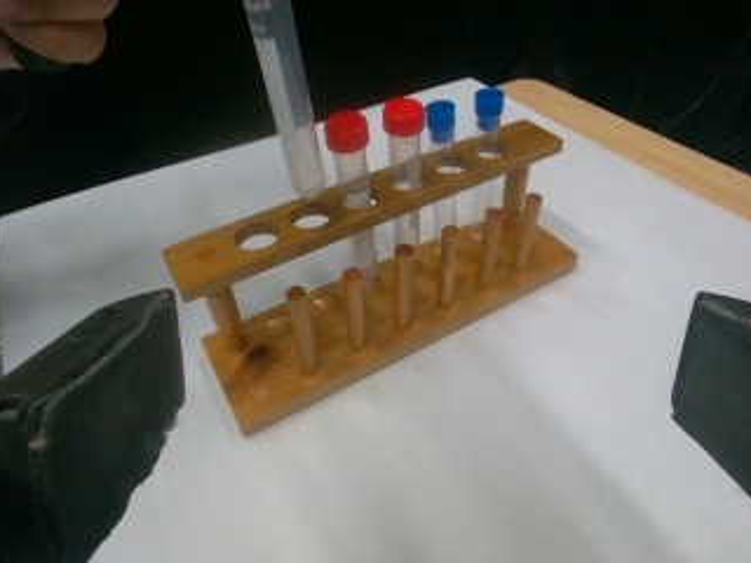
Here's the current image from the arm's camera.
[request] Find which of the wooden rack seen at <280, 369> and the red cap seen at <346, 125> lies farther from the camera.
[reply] the wooden rack
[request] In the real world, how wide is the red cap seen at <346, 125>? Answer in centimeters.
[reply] 1.8 centimeters
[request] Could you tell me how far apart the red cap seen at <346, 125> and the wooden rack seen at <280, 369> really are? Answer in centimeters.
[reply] 13.4 centimeters
